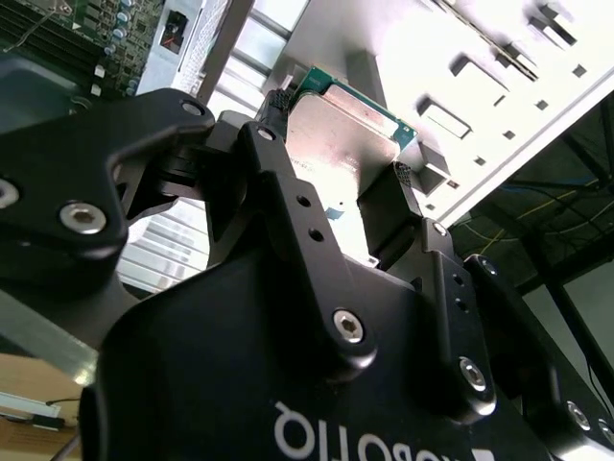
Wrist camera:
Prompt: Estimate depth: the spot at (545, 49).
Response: roughly 0.34m

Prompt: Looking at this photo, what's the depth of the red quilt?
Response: There isn't a red quilt in this view.

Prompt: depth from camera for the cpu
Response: roughly 0.15m

